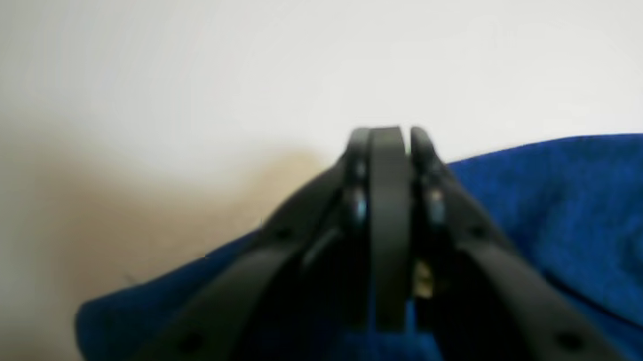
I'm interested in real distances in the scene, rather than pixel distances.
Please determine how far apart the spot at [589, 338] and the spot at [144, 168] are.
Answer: About 165 mm apart.
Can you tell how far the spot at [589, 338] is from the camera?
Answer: It's 59 mm away.
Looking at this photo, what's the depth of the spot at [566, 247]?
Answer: Its depth is about 135 mm.
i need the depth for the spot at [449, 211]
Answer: Close to 89 mm.
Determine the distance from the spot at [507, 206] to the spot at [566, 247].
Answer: approx 21 mm
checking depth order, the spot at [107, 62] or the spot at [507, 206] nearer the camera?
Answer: That's the spot at [507, 206].
